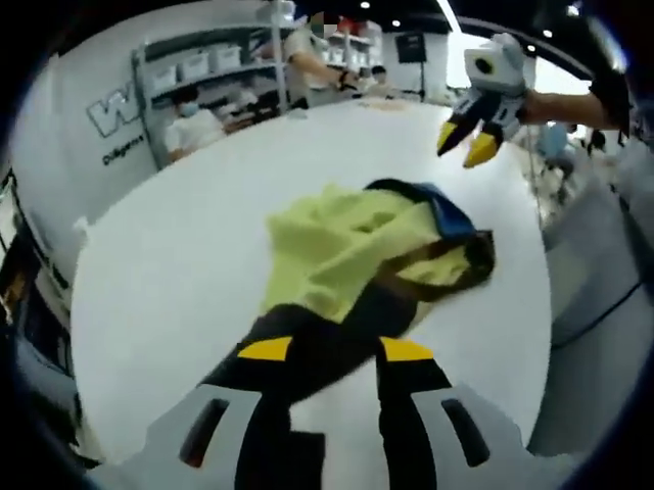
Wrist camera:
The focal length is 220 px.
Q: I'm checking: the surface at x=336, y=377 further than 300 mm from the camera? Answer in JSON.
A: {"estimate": false}
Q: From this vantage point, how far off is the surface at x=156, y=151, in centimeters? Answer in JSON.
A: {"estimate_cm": 156.7}
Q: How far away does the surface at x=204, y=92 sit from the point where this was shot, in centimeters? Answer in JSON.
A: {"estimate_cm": 177.9}
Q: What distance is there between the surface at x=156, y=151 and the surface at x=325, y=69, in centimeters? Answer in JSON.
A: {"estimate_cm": 186.7}
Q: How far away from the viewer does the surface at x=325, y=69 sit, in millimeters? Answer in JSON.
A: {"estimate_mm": 1167}
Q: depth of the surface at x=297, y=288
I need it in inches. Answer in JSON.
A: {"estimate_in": 8.5}
